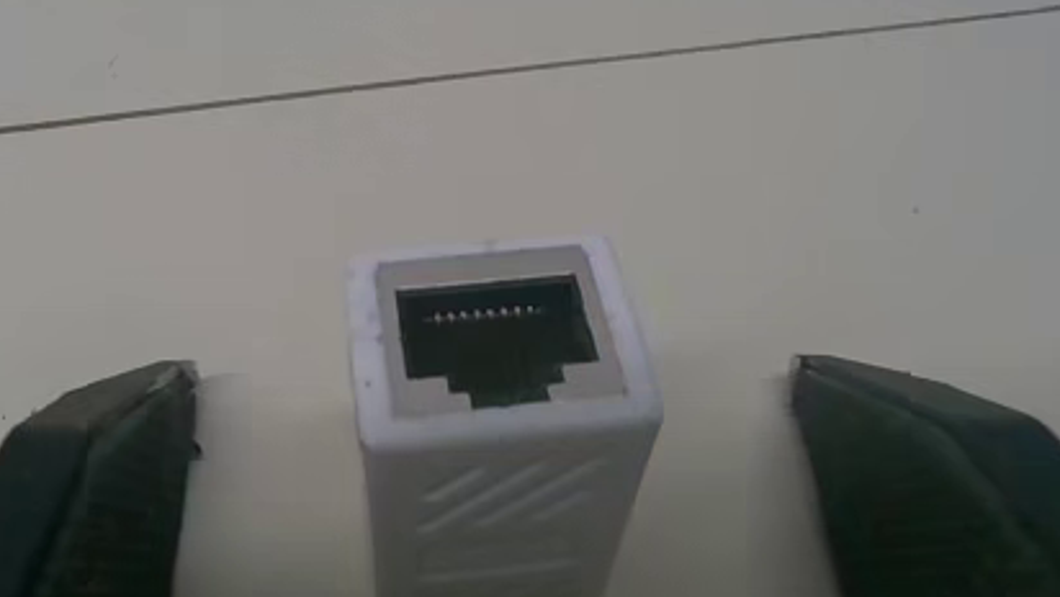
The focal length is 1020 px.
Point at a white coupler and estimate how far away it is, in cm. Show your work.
Position in the image: (500, 441)
Opposite edges: (365, 460), (657, 430)
Apparent span = √((657 − 365)² + (460 − 430)²) = 294 px
Actual span ≈ 2.2 cm
Depth = focal length × actual span / apparent span = 1020 × 2.2 / 294 = 7.6 cm
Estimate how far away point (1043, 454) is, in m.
0.07
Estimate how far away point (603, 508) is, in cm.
8.2
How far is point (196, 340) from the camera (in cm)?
11.2
